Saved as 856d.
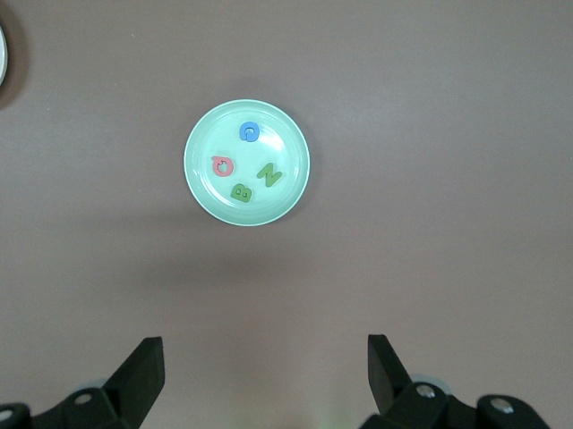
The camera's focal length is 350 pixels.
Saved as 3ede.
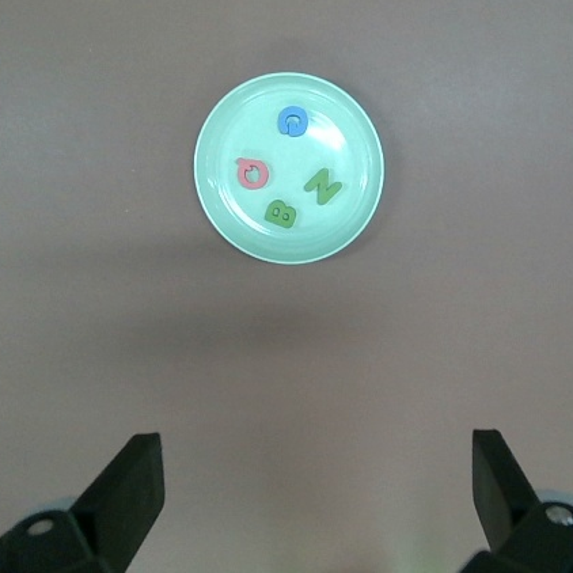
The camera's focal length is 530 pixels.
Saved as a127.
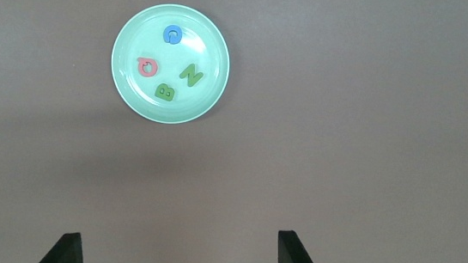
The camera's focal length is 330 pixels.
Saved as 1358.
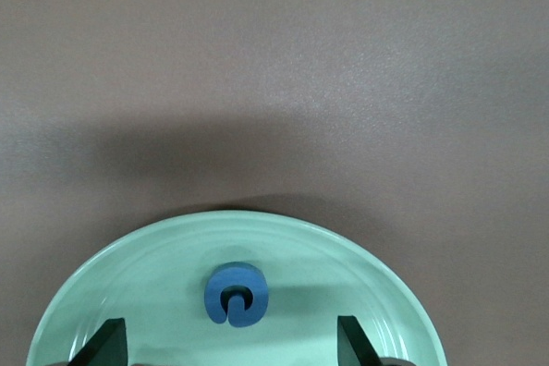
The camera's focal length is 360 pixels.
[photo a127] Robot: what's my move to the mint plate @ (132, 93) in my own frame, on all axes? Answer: The end effector reaches the mint plate @ (132, 93) with its fingertips after moving 10.6 centimeters to the left, 5.2 centimeters up and 42.3 centimeters forward.
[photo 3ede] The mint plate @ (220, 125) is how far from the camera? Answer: The range from the camera to the mint plate @ (220, 125) is 55.1 centimeters.
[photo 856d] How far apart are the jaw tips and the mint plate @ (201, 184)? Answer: From the end effector fingertips to the mint plate @ (201, 184) it is 43.4 centimeters.
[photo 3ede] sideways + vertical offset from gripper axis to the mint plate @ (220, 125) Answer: Lining the jaws up with the mint plate @ (220, 125) requires a translation of 12.3 centimeters to the left and 14.4 centimeters up.
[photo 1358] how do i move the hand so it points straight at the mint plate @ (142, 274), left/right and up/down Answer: In the plane perpendicular to the gripper's axis, the tool must move to align with the mint plate @ (142, 274) by 4.4 centimeters to the left and 1.8 centimeters up.
